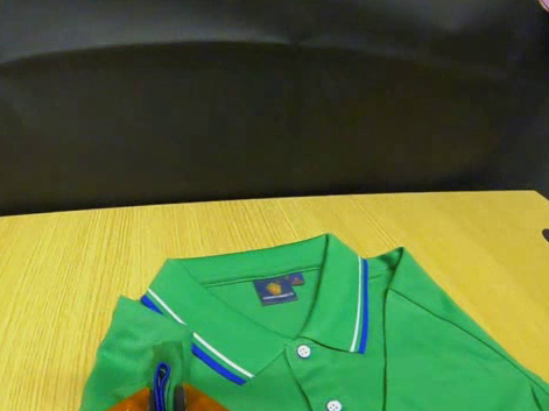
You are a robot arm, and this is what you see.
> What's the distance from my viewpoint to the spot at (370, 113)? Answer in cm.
37.8 cm
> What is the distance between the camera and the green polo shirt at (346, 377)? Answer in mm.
185 mm
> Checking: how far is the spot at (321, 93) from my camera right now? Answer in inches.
13.7 in
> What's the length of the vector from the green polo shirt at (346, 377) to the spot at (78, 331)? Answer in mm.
163 mm
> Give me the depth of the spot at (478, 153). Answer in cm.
44.6 cm
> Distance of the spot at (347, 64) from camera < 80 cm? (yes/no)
Yes
